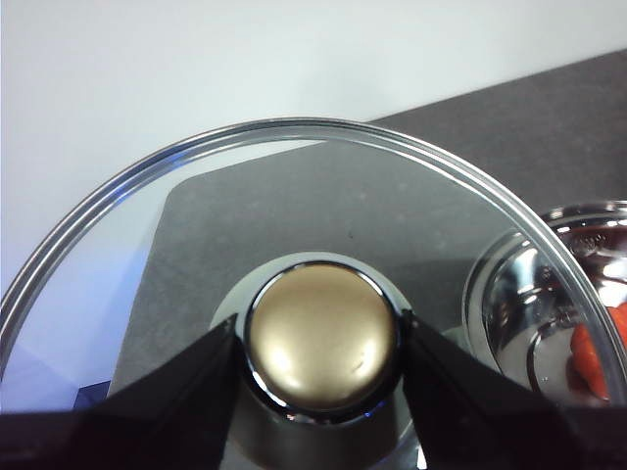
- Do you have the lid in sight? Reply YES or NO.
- YES
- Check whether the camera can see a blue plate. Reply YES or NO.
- NO
